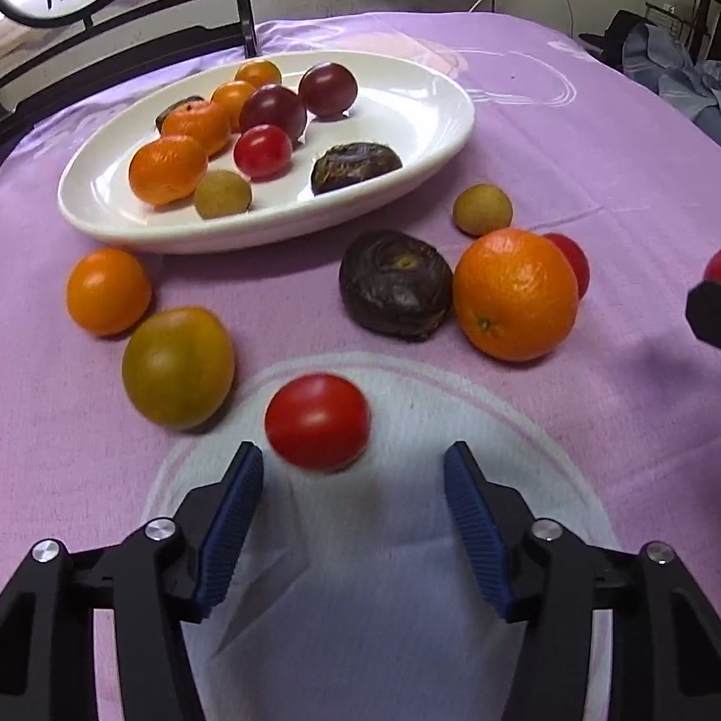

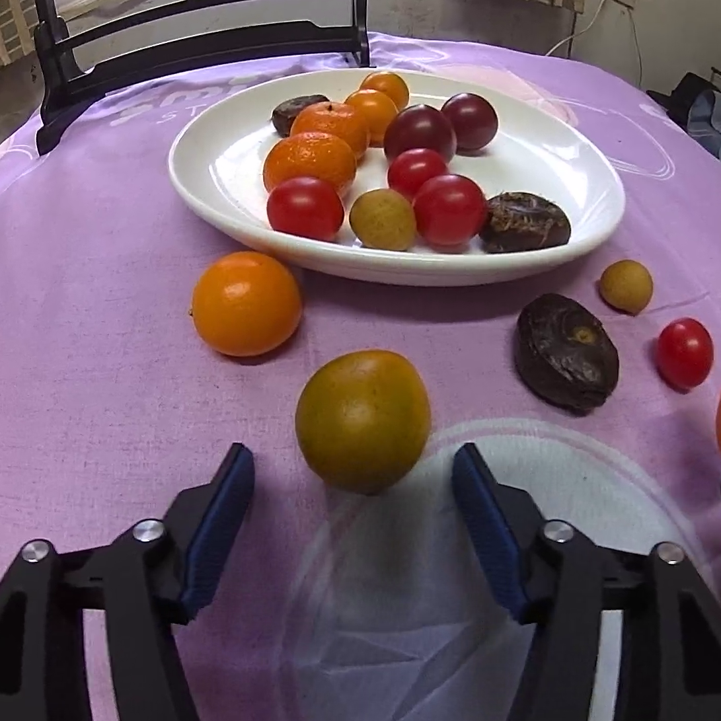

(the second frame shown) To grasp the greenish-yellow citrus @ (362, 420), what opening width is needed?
1.5 inches.
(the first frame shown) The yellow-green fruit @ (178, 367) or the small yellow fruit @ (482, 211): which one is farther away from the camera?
The small yellow fruit.
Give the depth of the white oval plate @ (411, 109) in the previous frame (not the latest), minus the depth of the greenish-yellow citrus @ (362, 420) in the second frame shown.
5.4 inches.
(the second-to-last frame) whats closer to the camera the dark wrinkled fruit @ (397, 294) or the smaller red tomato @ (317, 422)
The smaller red tomato.
